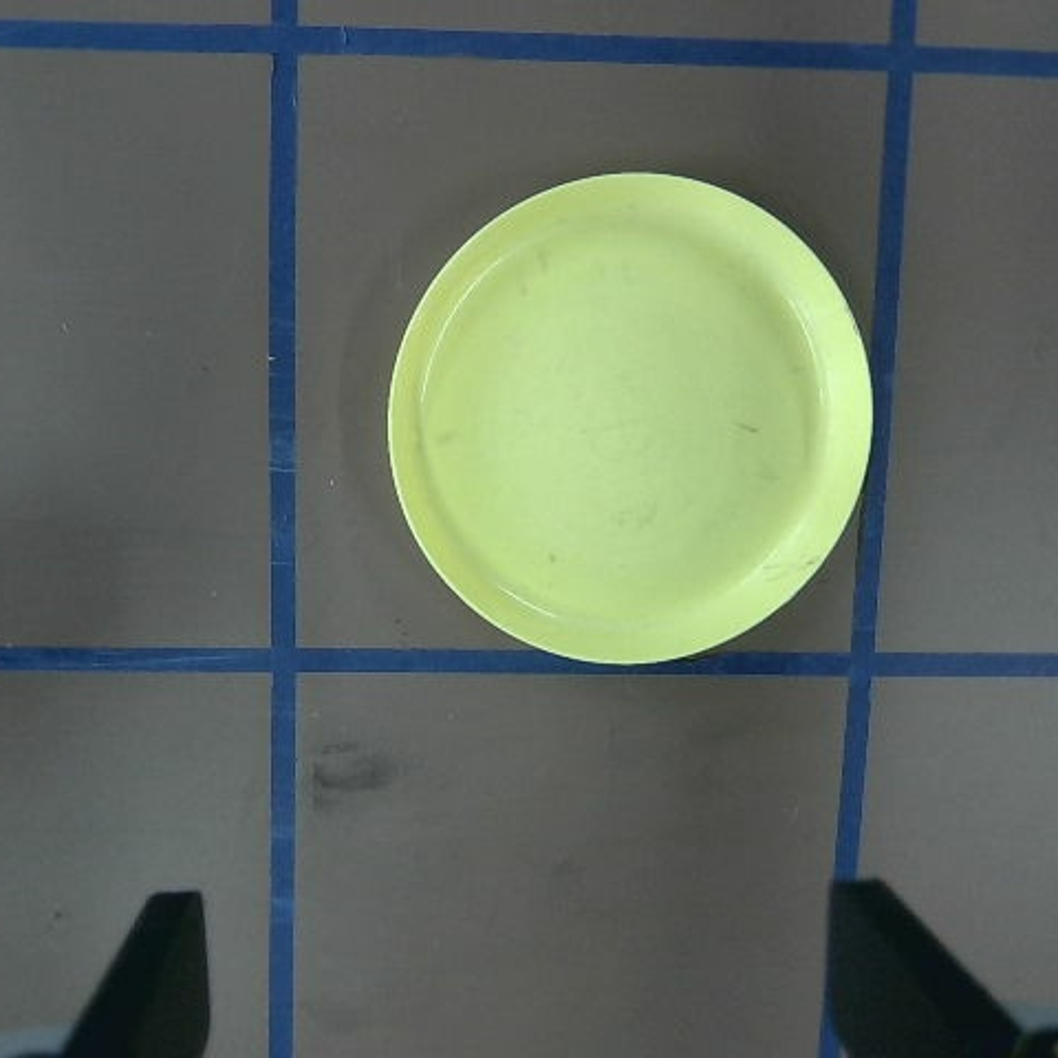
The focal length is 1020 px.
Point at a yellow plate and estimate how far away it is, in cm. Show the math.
Pixel: (631, 419)
Edge pixels: (630, 173), (630, 664)
Apparent size = 664 - 173 = 491 px
True size ≈ 18.8 cm
Depth = focal length · true size / apparent size = 1020 · 18.8 / 491 = 39.1 cm
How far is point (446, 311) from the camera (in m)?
0.39
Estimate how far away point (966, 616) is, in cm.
42.2
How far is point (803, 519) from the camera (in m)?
0.41
